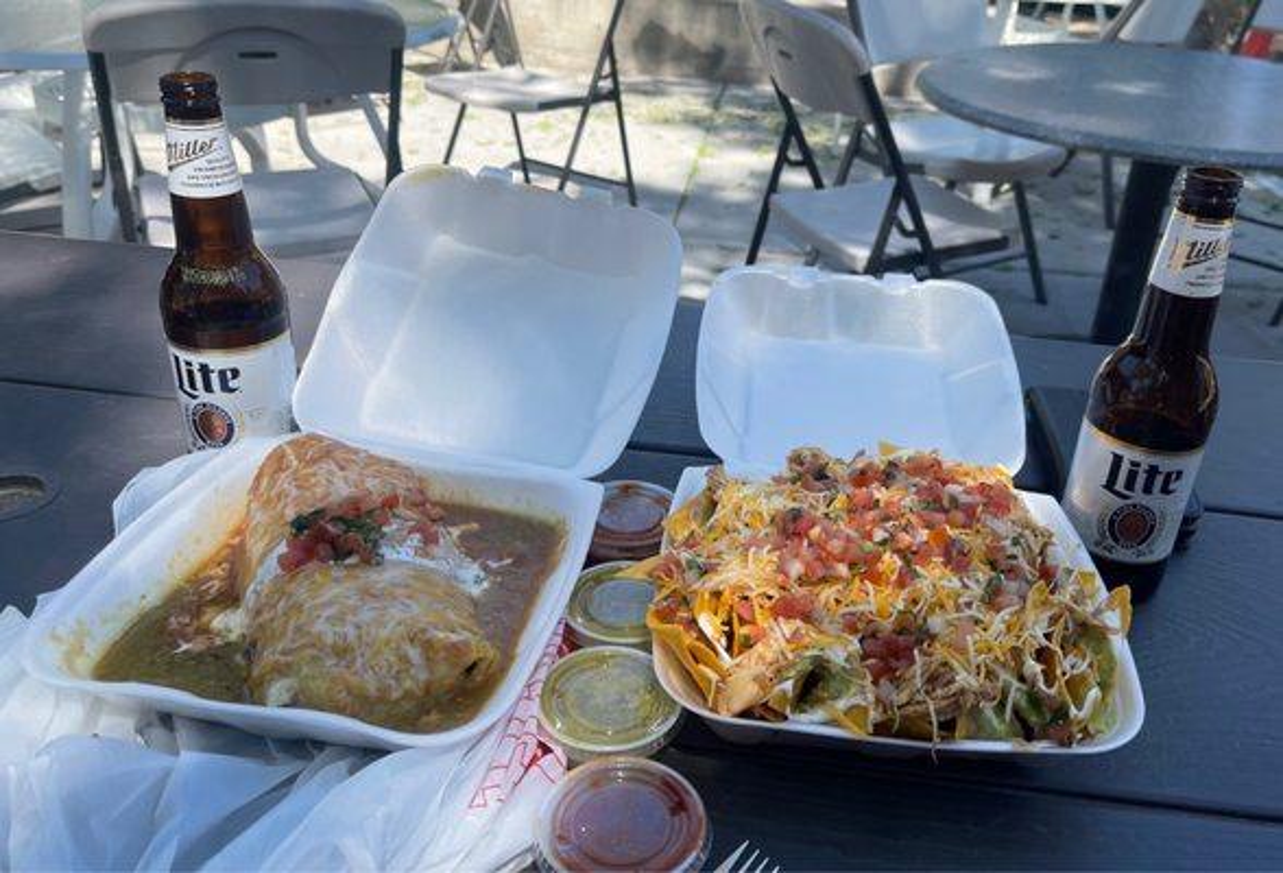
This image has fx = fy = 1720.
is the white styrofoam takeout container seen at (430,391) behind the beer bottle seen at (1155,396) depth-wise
Yes
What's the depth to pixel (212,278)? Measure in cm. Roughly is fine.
About 92 cm
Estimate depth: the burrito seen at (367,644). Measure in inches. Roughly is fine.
About 30 in
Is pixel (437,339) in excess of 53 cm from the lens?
Yes
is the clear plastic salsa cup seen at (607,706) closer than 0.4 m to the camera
No
